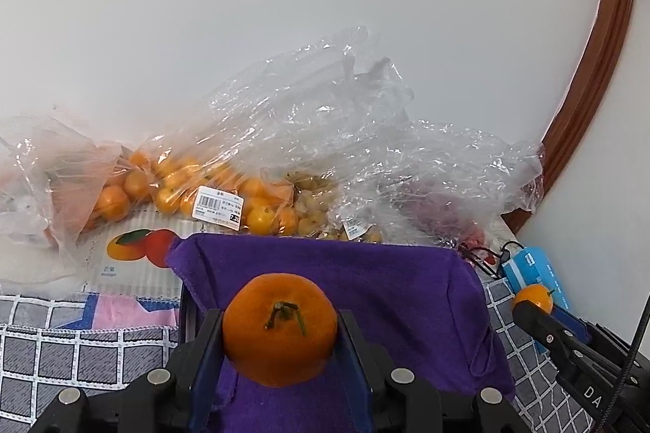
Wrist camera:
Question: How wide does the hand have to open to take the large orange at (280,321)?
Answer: 3.9 centimetres

